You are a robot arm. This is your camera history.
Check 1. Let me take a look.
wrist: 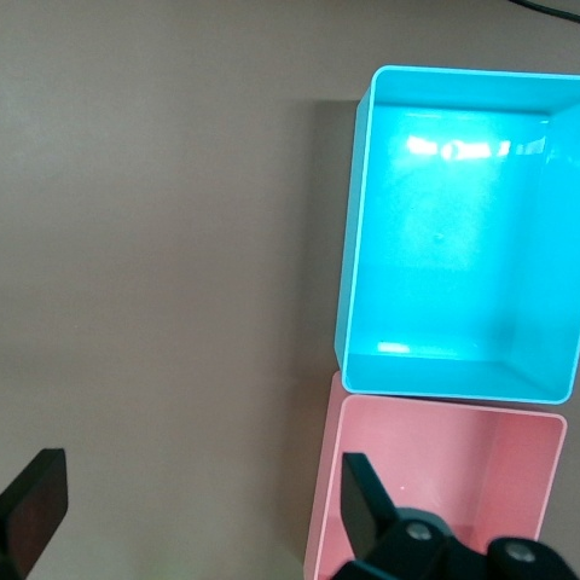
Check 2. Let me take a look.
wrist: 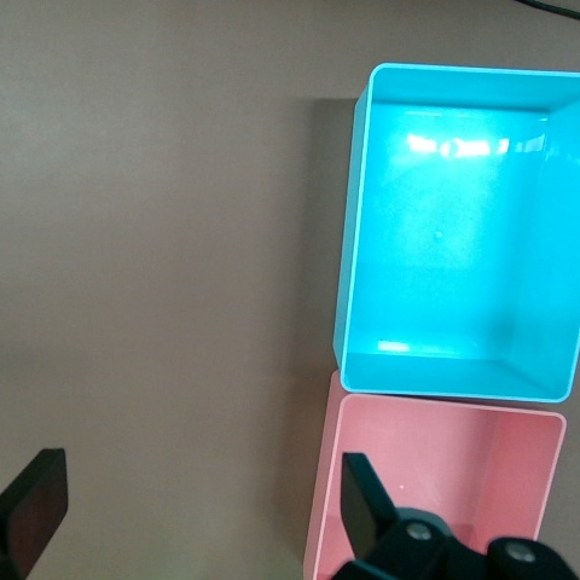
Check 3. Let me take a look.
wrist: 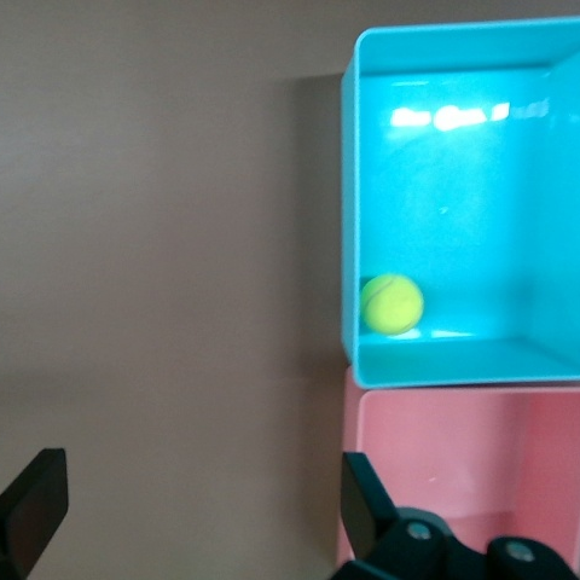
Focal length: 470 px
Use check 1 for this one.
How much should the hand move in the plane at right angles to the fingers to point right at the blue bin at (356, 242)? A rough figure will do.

right by 5 in / up by 3 in

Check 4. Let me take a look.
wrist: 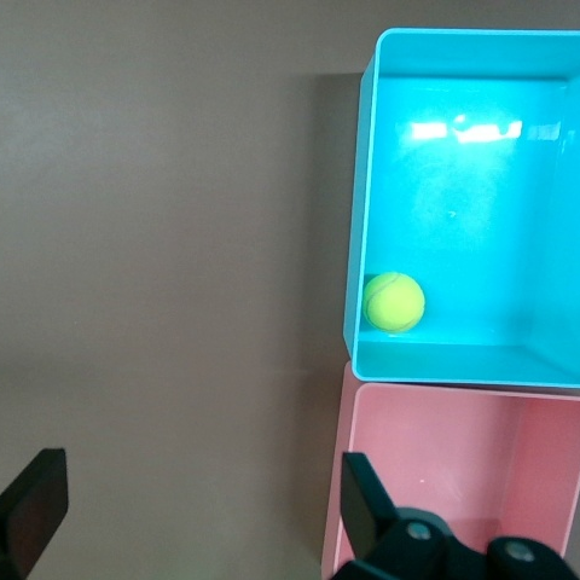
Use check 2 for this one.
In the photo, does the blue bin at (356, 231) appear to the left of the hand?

no

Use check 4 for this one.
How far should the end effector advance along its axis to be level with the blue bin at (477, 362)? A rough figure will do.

approx. 13 in

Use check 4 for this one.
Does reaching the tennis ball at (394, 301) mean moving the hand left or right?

right

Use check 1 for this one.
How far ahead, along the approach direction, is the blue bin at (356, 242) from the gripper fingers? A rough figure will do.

approx. 12 in

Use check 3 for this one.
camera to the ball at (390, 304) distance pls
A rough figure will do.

approx. 19 in

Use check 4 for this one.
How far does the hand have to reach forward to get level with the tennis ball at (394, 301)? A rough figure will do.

approx. 13 in

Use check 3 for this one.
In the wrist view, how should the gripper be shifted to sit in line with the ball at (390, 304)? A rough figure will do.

right by 7 in / up by 0 in

